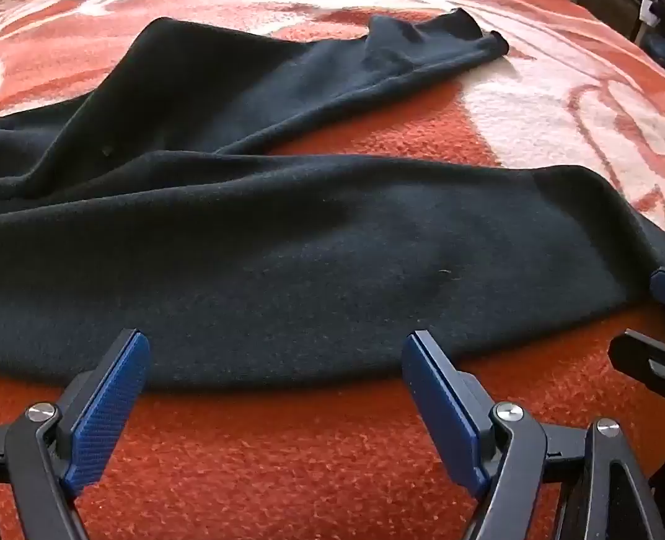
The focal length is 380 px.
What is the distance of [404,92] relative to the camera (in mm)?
350

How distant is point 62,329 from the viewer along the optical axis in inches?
7.48

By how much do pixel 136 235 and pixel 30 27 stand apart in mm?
684

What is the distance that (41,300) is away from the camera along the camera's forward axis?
7.72 inches

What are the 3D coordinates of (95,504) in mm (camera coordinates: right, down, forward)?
(-124, 138, 154)

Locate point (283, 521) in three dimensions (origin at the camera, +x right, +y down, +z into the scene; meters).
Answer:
(-0.020, 0.134, 0.170)

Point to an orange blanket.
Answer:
[283,496]

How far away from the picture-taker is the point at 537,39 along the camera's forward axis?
1.814 ft

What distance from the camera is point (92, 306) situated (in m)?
0.202

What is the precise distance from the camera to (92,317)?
19.8 centimetres

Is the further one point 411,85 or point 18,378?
point 411,85

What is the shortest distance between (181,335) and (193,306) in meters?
0.019

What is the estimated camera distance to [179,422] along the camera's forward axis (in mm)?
190

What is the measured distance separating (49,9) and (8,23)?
11.8 centimetres

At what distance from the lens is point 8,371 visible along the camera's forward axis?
170mm

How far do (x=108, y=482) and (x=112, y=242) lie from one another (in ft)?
0.494

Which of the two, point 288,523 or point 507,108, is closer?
point 288,523

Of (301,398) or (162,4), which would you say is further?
(162,4)
